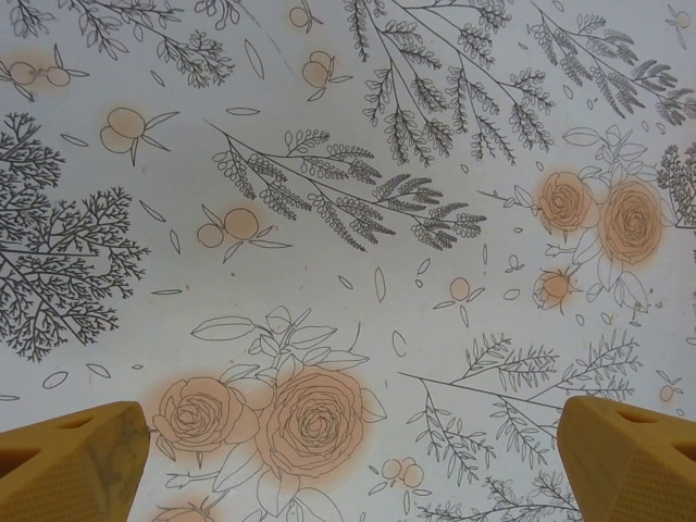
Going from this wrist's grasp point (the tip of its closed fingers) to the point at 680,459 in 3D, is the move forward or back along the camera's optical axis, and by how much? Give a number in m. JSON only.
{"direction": "back", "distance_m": 0.030}

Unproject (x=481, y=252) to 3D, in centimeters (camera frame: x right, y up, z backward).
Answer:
(5.7, 0.3, -17.8)

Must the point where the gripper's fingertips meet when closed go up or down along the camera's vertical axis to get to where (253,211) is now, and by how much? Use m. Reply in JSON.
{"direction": "up", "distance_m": 0.052}

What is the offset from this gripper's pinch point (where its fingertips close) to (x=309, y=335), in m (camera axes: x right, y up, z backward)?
(-0.014, 0.008, -0.063)

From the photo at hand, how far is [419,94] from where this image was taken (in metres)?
0.17

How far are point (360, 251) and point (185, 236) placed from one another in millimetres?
62

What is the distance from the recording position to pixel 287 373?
0.15m

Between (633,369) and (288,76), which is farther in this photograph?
(633,369)

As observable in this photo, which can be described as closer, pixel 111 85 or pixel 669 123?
pixel 111 85

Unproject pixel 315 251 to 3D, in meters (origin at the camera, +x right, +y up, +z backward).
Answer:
(-0.010, 0.003, -0.157)

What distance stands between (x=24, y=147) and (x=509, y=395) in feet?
0.66

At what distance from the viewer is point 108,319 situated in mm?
137

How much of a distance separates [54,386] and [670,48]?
0.30 meters

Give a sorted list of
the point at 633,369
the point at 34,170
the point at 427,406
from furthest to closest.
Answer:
1. the point at 633,369
2. the point at 427,406
3. the point at 34,170

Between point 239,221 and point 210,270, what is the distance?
0.02 metres

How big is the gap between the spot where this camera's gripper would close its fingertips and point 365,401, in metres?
0.07

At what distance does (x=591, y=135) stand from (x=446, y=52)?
80 millimetres

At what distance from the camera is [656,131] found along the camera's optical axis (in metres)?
0.20

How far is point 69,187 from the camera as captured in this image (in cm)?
13.2

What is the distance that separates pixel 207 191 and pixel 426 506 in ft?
0.49

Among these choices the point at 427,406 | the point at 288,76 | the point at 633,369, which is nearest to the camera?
the point at 288,76

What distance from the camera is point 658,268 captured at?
209mm

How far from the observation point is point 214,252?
146 millimetres

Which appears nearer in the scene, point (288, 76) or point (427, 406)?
point (288, 76)

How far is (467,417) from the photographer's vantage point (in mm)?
178

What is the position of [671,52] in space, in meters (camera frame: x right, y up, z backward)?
(0.160, 0.101, -0.207)

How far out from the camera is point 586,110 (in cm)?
19.2
